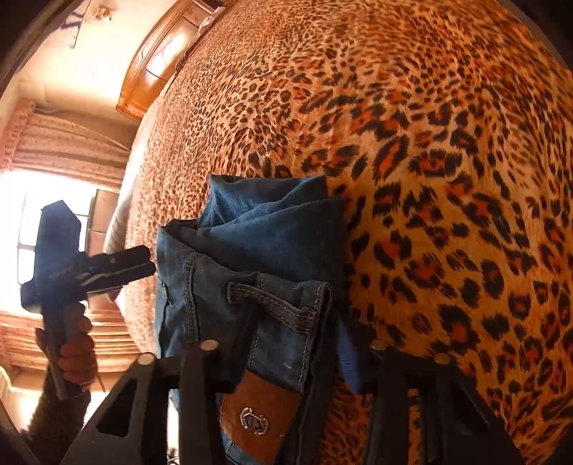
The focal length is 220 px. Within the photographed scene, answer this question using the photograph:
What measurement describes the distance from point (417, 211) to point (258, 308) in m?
0.095

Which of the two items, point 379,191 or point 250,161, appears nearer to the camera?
point 379,191

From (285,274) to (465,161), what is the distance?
0.119 metres

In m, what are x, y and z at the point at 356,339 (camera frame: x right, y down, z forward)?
(0.026, 0.038, 0.077)

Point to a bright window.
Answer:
(46, 200)

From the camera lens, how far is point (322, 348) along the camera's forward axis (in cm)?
9.2

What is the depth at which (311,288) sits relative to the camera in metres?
0.098

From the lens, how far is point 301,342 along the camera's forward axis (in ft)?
0.313

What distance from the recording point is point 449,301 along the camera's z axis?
85mm

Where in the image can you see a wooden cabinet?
(161,60)

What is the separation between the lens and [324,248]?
0.369ft

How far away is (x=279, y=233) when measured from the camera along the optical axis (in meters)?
0.118

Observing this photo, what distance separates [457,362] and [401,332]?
38mm

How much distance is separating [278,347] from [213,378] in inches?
1.86

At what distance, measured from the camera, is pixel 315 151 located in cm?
14.9

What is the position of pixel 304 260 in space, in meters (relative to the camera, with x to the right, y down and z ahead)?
(0.007, 0.010, 0.115)

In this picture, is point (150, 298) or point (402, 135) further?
point (150, 298)

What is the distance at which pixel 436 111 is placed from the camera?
94 millimetres

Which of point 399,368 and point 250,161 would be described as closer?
point 399,368
